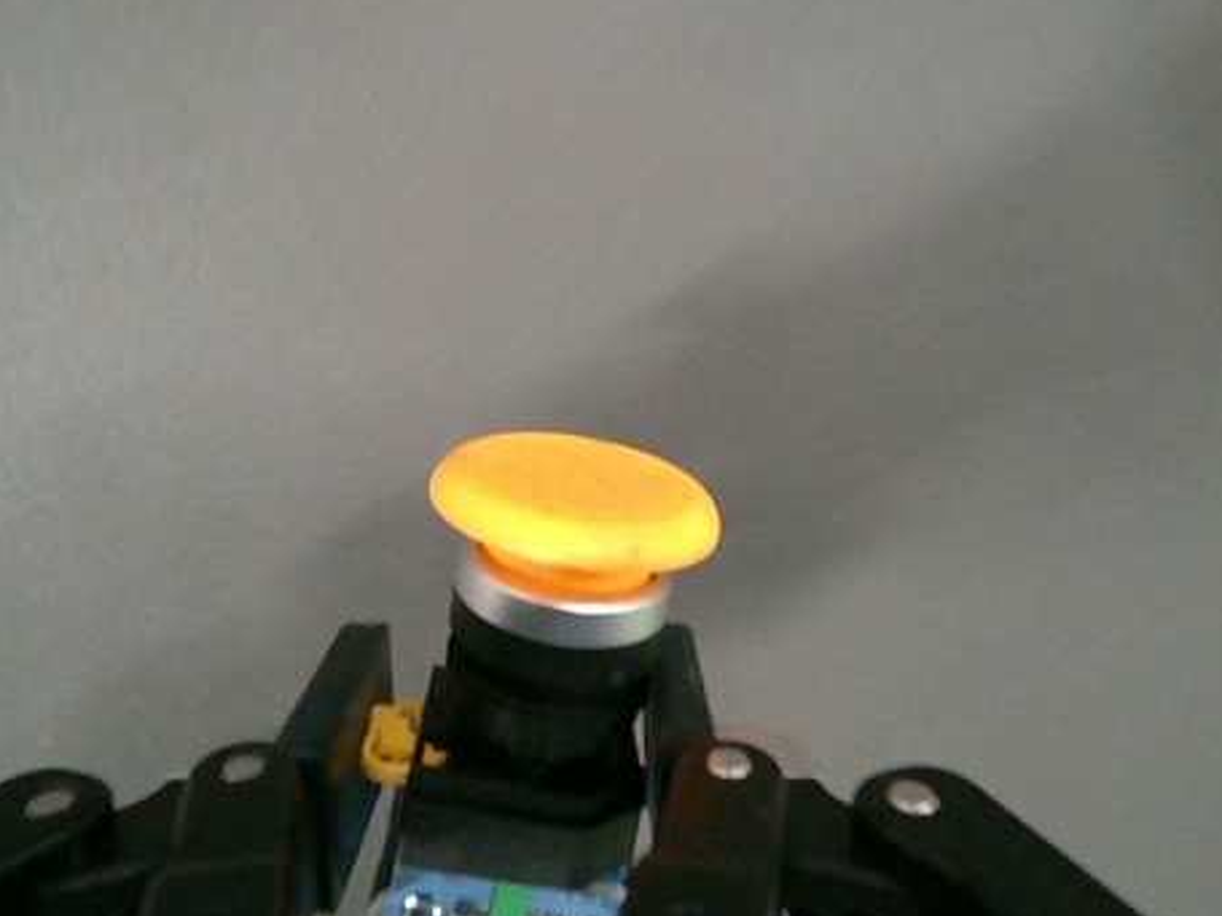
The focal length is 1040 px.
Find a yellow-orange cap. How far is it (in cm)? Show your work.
Position in the image: (557, 503)
Opposite edges: (430, 484), (719, 542)
Size in the image = sqrt((719 - 430)^2 + (542 - 484)^2) = 295 px
Actual size ≈ 4.0 cm
Distance from the camera = focal length * actual size / size in the image = 1040 * 4.0 / 295 = 14.1 cm
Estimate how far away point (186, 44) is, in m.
0.201
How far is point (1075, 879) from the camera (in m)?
0.095
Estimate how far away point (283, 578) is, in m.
0.225
